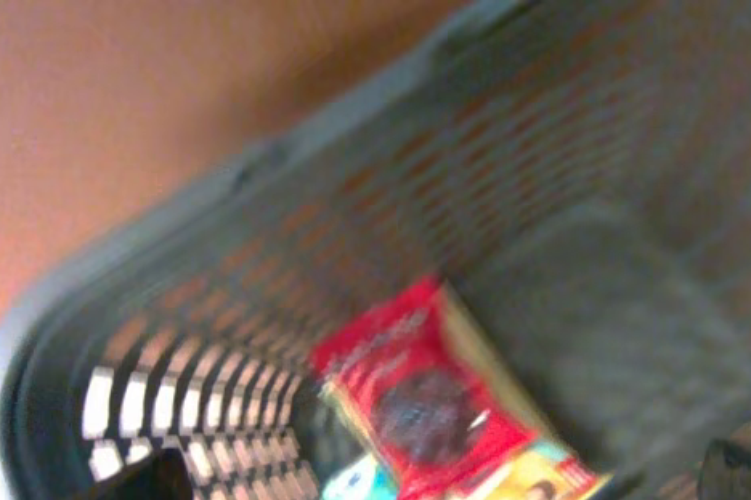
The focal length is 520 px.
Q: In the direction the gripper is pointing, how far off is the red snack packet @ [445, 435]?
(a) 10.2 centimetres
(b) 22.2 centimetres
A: b
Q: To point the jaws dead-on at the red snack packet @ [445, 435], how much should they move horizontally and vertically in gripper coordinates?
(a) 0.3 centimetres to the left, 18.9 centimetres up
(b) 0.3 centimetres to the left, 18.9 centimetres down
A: b
